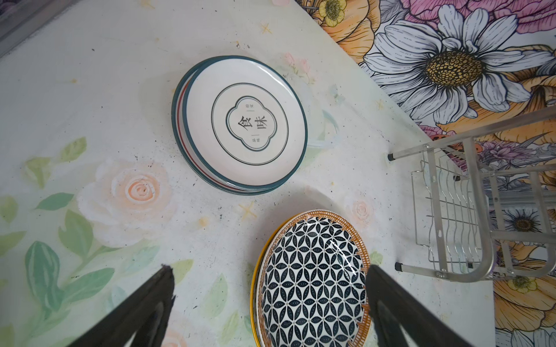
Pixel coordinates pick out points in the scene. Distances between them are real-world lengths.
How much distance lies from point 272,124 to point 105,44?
0.774ft

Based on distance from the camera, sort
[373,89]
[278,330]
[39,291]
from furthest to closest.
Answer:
1. [373,89]
2. [278,330]
3. [39,291]

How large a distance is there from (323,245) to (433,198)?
0.243m

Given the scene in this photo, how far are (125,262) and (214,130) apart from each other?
0.174 m

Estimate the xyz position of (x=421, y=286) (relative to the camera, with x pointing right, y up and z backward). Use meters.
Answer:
(0.335, -0.249, -0.435)

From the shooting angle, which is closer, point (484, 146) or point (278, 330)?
point (278, 330)

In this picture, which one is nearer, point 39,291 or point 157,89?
point 39,291

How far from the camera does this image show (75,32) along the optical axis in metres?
0.239

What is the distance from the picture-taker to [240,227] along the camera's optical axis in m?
0.284

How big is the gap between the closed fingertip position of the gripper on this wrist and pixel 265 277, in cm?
18.3

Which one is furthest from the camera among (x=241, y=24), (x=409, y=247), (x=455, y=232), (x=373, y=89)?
(x=455, y=232)

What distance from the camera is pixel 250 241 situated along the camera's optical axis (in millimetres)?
288

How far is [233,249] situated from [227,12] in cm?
37.2

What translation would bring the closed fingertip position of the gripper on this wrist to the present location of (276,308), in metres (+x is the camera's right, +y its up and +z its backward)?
(0.008, -0.132, -0.175)

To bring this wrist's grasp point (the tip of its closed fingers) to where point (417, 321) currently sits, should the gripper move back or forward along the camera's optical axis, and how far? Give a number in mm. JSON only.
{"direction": "back", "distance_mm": 28}

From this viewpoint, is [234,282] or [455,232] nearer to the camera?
[234,282]

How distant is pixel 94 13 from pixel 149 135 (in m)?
0.164

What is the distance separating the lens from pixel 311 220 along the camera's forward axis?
30.3cm

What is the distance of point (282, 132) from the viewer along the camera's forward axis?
0.996 ft

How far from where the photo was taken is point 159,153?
25.4 centimetres

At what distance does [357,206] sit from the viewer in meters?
0.396

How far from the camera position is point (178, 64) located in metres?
0.289

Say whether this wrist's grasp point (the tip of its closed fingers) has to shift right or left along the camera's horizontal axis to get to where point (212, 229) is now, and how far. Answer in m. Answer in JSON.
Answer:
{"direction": "left", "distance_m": 0.079}

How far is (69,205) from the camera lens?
207 millimetres

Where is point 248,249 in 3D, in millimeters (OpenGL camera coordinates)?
(-33, -112, -284)

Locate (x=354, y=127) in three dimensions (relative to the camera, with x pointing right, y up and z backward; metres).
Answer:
(0.188, 0.083, -0.438)
